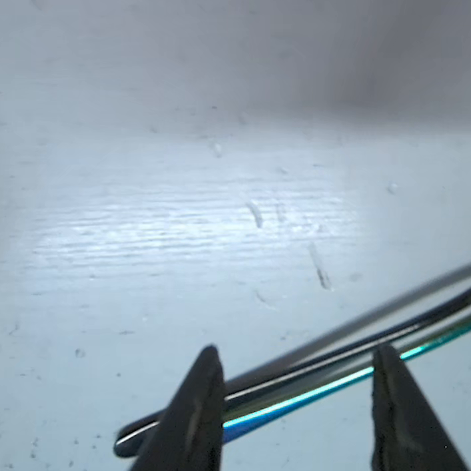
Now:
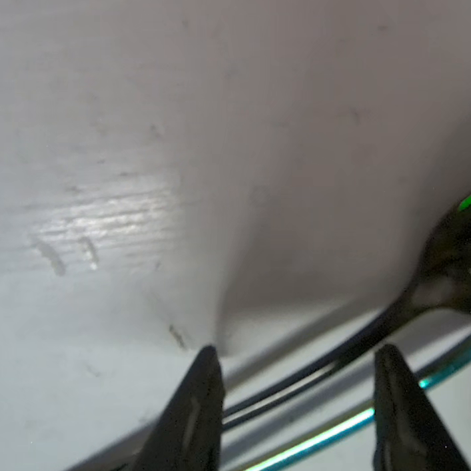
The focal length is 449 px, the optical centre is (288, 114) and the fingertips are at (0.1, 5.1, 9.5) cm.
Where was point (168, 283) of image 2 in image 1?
[325, 241]
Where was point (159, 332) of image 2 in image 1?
[311, 275]
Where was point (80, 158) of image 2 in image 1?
[292, 153]
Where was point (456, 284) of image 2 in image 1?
out of view
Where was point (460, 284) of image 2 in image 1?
out of view
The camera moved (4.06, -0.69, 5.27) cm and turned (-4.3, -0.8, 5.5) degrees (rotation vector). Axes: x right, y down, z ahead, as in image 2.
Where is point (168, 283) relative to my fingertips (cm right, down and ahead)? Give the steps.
Match in image 1: (325, 241)
Lens distortion: small
Without the rotation = (325, 241) rotated by (4.3, 0.8, -5.5) degrees = (341, 201)
Disparity in x = 341 − 168 = 173 px
Pixels from centre = 341 − 288 = 53 px
Depth = (focal length × move right − pixels from centre × move ahead) ÷ disparity = (449 × 4.06 − 53 × 5.27) ÷ 173 = (1822.94 − 279.31) ÷ 173 = 1543.63 ÷ 173 = 8.9 cm
Right of the camera ≈ -2.4 cm
Down from the camera ≈ 3.1 cm
Offset = (right, down, depth) − fingertips = (-2.4, 3.1, 8.9) − (0.1, 5.1, 9.5) = (-2.5, -2.0, -0.6) cm
Between the fingers? no
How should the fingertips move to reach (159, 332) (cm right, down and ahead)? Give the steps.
Match in image 1: (311, 275)
Lens distortion: small
Without the rotation = (311, 275) rotated by (4.3, 0.8, -5.5) degrees = (330, 235)
Disparity in x = 330 − 159 = 171 px
Pixels from centre = 330 − 288 = 42 px
Depth = (focal length × move right − pixels from centre × move ahead) ÷ disparity = (449 × 4.06 − 42 × 5.27) ÷ 171 = (1822.94 − 221.34) ÷ 171 = 1601.6 ÷ 171 = 9.4 cm
Right of the camera ≈ -2.7 cm
Down from the camera ≈ 4.2 cm
Offset = (right, down, depth) − fingertips = (-2.7, 4.2, 9.4) − (0.1, 5.1, 9.5) = (-2.8, -0.9, -0.1) cm
Between the fingers? maybe
